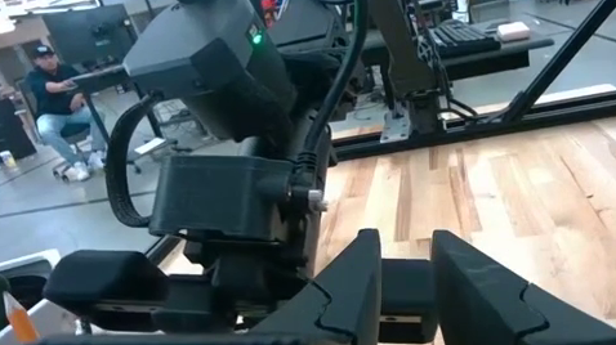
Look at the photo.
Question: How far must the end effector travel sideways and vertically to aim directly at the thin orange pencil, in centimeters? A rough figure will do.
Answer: Go 21 cm to the left and 10 cm down.

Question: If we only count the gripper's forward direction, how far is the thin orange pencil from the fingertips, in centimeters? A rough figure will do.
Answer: Estimated 10 cm.

